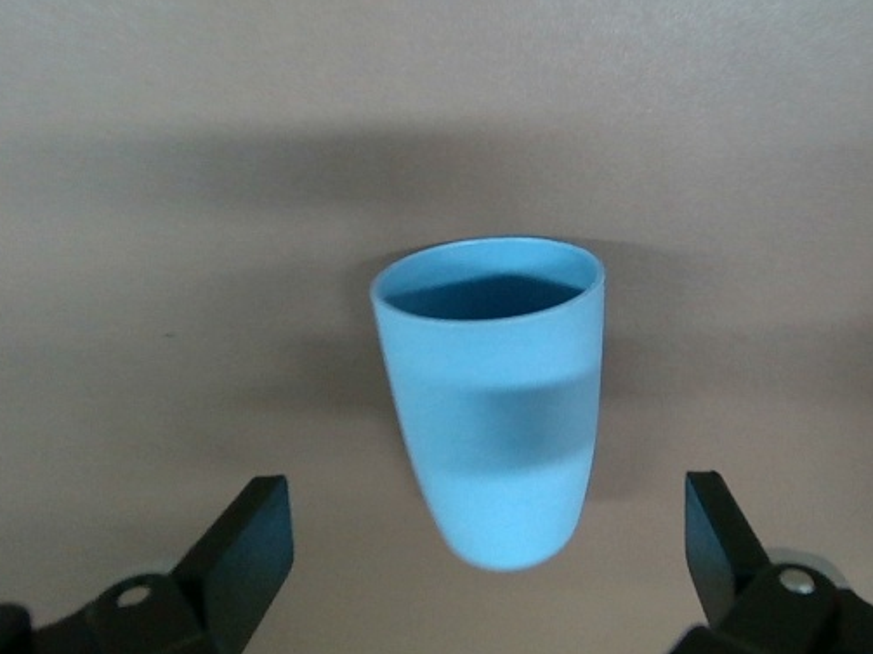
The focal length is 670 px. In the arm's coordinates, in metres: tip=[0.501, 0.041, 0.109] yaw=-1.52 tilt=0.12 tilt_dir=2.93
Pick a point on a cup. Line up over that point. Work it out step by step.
Cup: at (504, 448)
Spot straight below the gripper: (503, 393)
Gap right in the picture ≈ 0.000 m
Gap up in the picture ≈ -0.021 m
Picture right, in the arm's axes = (cos(yaw), sin(yaw)) = (cos(-1.52), sin(-1.52)) = (0.051, -0.999)
Picture up, in the arm's axes = (-sin(yaw), cos(yaw)) = (0.999, 0.051)
Move = gap right × picture right + gap up × picture up = 0.000 × (0.051, -0.999) + (-0.021) × (0.999, 0.051) = (-0.021, -0.001) m
Target = tip + move = (0.501, 0.041) + (-0.021, -0.001) = (0.480, 0.040) m
Distance to move = √((-0.021)² + (-0.001)²) = 0.021 m
Lined up to begin with (within 0.02 m)? 0.021 ≥ 0.02, so no
